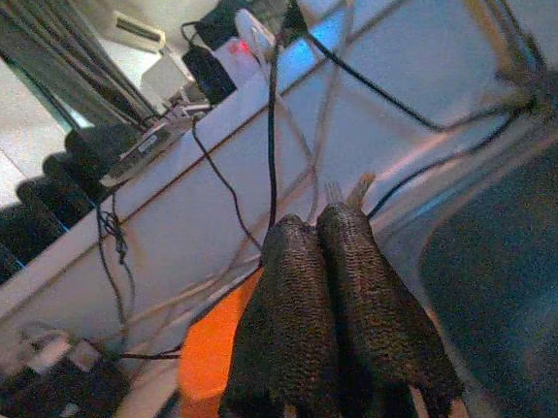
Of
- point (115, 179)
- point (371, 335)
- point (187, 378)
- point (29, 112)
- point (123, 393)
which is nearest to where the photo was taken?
point (371, 335)

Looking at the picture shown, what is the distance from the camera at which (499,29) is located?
1.355 ft

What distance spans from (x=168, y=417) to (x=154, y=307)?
172 mm

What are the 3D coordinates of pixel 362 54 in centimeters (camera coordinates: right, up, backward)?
(9.8, 18.1, -45.4)

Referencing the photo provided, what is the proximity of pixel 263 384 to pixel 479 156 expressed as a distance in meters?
0.46

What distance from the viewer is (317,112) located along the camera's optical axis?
0.47 meters

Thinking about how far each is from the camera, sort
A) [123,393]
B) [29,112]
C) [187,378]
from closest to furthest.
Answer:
[187,378]
[123,393]
[29,112]

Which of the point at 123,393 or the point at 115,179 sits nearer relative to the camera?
the point at 115,179

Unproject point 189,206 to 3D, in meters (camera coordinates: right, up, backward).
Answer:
(-0.118, 0.004, -0.521)

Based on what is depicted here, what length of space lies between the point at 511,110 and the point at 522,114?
0.01 meters

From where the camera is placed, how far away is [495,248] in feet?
1.32

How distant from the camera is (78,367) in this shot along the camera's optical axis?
54.3 centimetres

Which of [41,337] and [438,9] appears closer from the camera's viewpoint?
[438,9]

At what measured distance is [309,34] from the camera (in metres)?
0.44

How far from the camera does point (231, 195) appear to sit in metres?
0.51

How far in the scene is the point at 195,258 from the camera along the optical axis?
0.55 metres

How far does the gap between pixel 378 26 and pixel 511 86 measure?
0.17m

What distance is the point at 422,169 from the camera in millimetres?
484

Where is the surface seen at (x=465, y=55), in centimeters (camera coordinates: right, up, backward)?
(21.7, 17.9, -44.5)

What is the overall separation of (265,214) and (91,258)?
0.875 feet

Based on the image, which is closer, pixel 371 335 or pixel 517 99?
pixel 371 335

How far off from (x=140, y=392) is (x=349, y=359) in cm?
57.6

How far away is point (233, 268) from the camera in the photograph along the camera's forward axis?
21.15 inches
